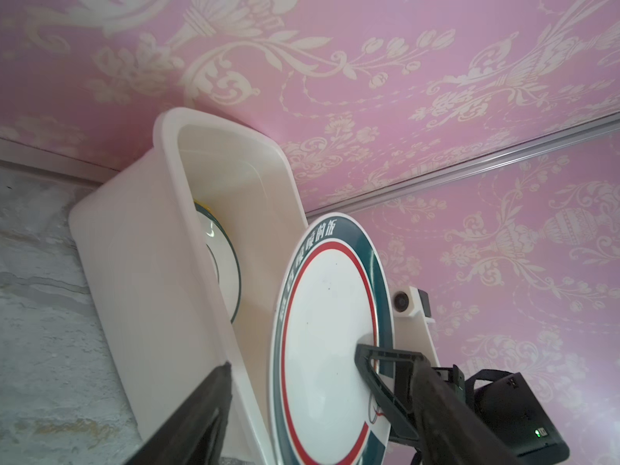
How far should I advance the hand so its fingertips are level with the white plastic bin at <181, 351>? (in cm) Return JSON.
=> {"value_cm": 10.9}
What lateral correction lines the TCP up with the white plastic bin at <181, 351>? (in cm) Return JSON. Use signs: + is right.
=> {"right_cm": -12.8}
